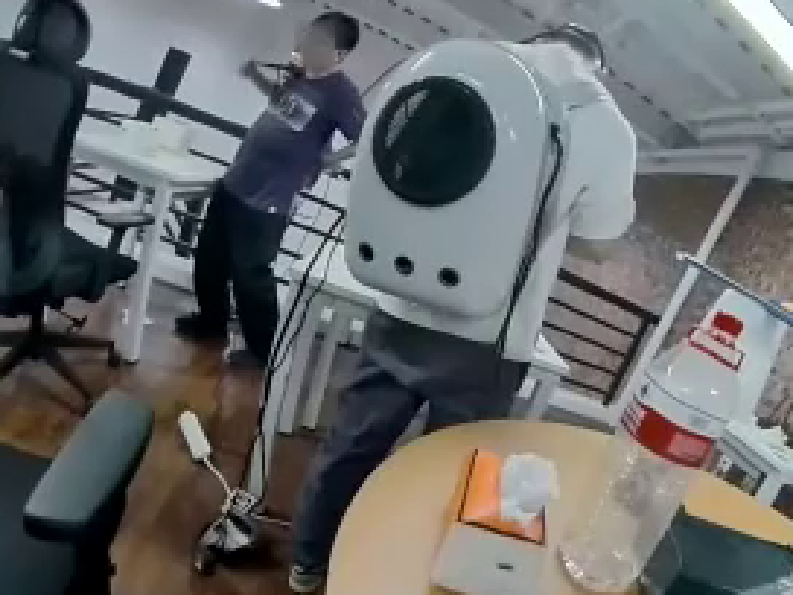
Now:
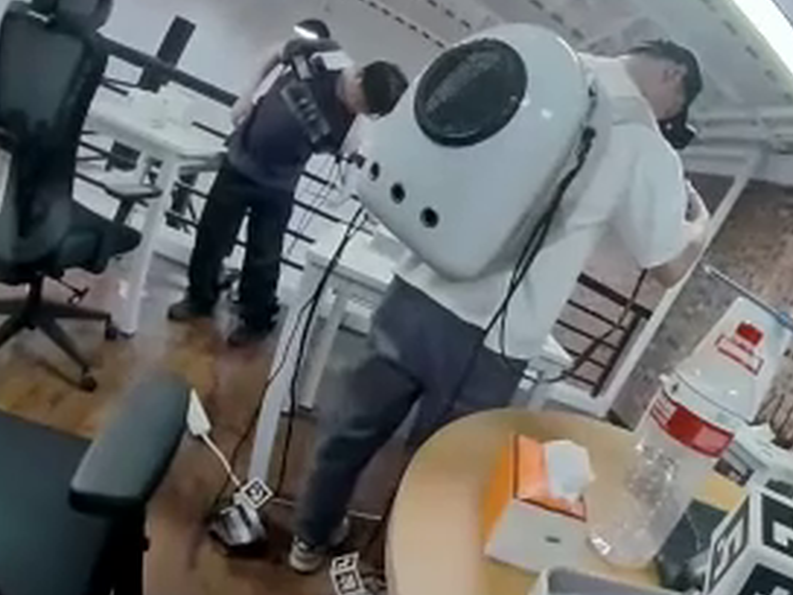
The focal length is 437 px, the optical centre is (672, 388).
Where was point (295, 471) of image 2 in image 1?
[292, 491]
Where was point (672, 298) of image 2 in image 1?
[679, 302]
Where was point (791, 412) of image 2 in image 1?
out of view
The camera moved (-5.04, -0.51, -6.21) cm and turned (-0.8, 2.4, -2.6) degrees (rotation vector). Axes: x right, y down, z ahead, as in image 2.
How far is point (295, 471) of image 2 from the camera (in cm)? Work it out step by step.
Same point in image 1: (292, 491)
Lens distortion: too large to triangulate
Depth: about 118.5 cm
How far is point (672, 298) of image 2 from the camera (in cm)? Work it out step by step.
Same point in image 1: (679, 302)
Lens distortion: small
Without the rotation = (679, 302) rotated by (0.8, -2.4, 2.6) degrees = (665, 296)
Disparity in x = 665 - 672 = -7 px, too small to triangulate
Depth: about 356.6 cm
